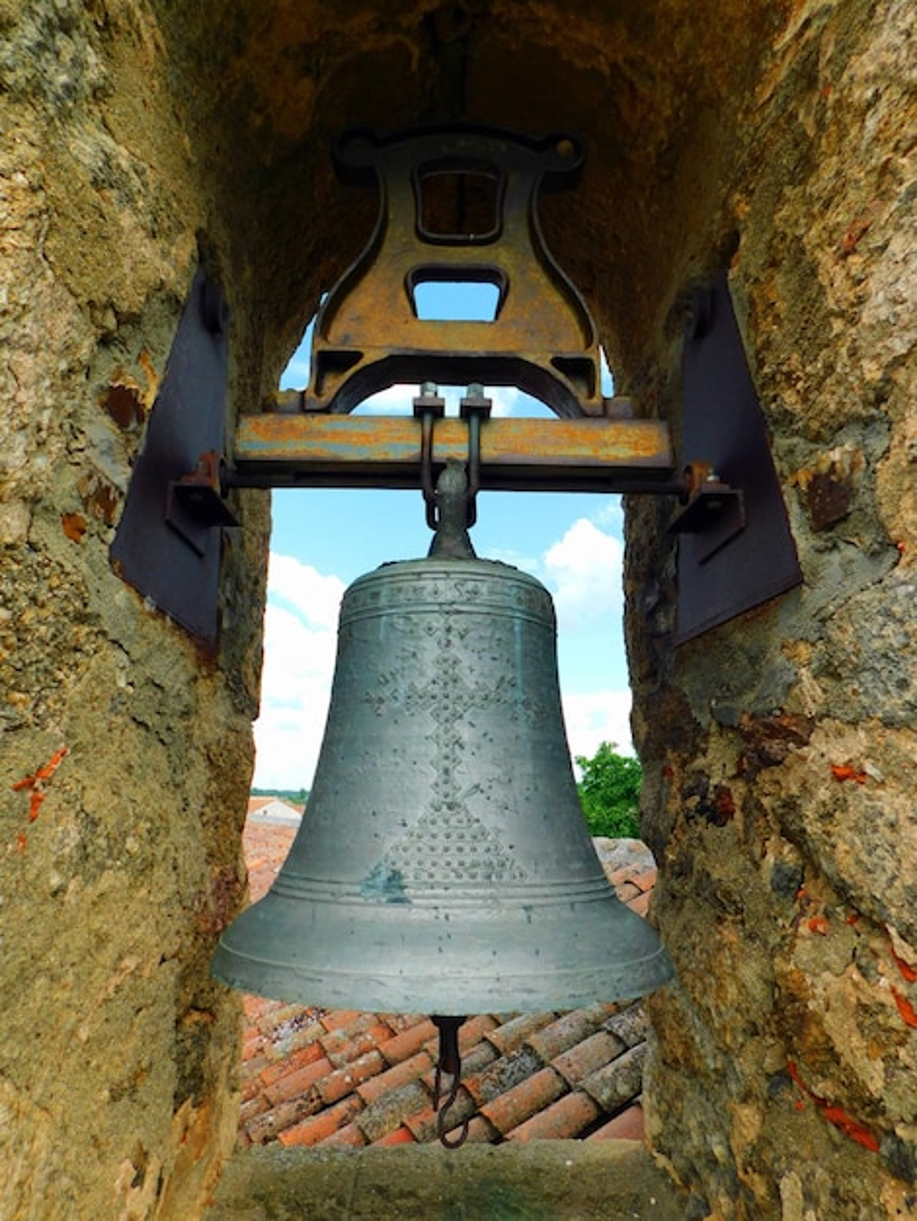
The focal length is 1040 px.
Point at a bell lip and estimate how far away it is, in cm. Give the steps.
Location: (449, 993)
Endpoints: (215, 978), (664, 985)
Size in the image = sqrt((664 - 215)^2 + (985 - 978)^2) = 449 px
Physical size ≈ 43.6 cm
Distance from the camera = focal length * physical size / size in the image = 1040 * 43.6 / 449 = 101.0 cm
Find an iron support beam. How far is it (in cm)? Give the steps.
Location: (500, 453)
Endpoints: (235, 449), (672, 457)
Size in the image = sqrt((672 - 235)^2 + (457 - 449)^2) = 437 px
Physical size ≈ 57.0 cm
Distance from the camera = focal length * physical size / size in the image = 1040 * 57.0 / 437 = 135.7 cm
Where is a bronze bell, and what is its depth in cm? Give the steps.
Location: (443, 820)
Endpoints: (439, 1011), (451, 539)
Size in the image = sqrt((451 - 439)^2 + (1011 - 539)^2) = 472 px
Physical size ≈ 52.3 cm
Distance from the camera = focal length * physical size / size in the image = 1040 * 52.3 / 472 = 115.2 cm
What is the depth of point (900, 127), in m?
1.01
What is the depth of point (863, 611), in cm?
102.7
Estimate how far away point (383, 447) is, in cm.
133.5
